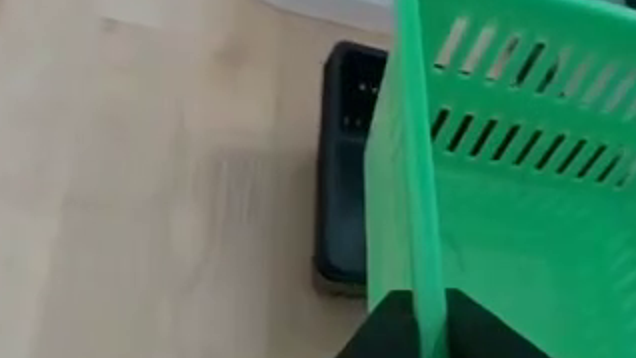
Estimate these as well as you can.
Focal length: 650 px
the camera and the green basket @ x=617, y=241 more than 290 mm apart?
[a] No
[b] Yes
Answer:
[a] No
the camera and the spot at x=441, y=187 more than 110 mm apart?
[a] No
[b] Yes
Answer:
[b] Yes
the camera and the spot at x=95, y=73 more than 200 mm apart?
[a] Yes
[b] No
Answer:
[a] Yes
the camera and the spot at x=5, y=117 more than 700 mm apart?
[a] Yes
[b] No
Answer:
[b] No
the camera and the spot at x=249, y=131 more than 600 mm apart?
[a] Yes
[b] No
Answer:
[b] No
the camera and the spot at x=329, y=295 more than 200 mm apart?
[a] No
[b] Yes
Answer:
[b] Yes
